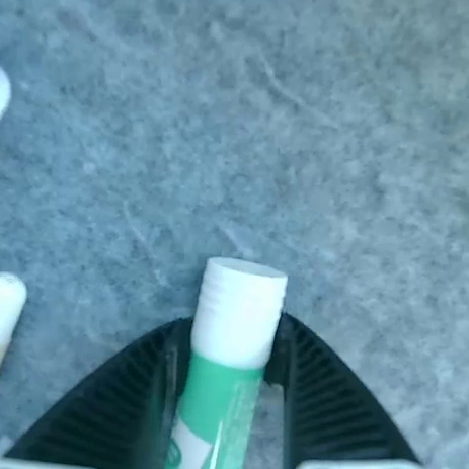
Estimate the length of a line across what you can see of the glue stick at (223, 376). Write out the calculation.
Actual size ≈ 1.7 cm
Edges: (188, 370), (259, 384)
Apparent size = √((259 - 188)² + (384 - 370)²) = 72 px
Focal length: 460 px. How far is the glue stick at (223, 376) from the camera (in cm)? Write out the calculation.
Depth = focal length · actual size / apparent size = 460 · 1.7 / 72 = 10.9 cm
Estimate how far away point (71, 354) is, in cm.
12.4
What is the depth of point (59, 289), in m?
0.122
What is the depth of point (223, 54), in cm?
11.5
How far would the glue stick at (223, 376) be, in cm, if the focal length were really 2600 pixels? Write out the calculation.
Depth = focal length · actual size / apparent size = 2600 · 1.7 / 72 = 61.4 cm
